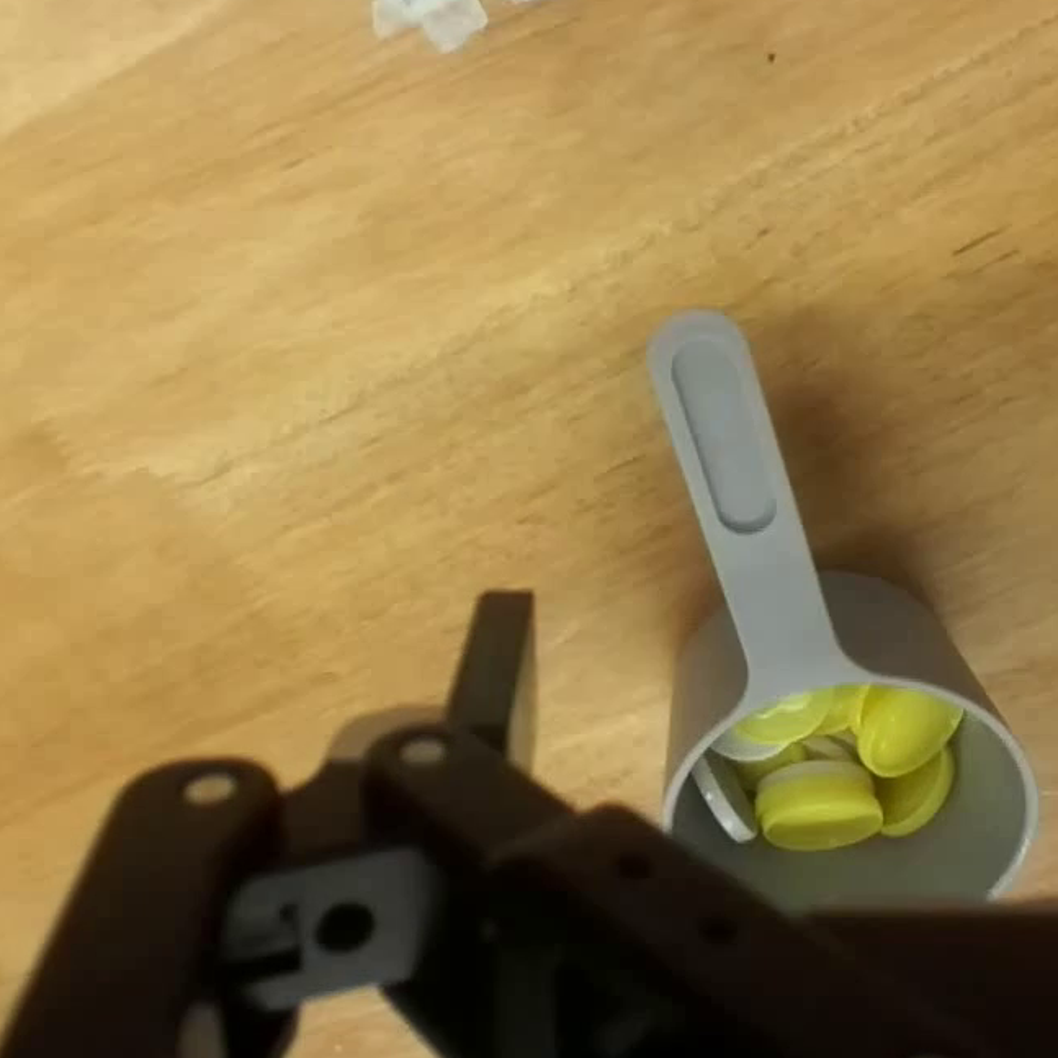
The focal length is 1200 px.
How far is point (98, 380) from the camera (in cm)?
28.2
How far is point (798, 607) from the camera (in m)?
0.243
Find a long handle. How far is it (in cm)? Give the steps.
Location: (703, 373)
Endpoints: (697, 517), (790, 487)
Apparent size = sqrt((790 - 697)**2 + (517 - 487)**2) = 98 px
True size ~ 1.9 cm
Distance from the camera = focal length * true size / apparent size = 1200 * 1.9 / 98 = 23.3 cm
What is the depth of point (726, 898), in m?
0.088
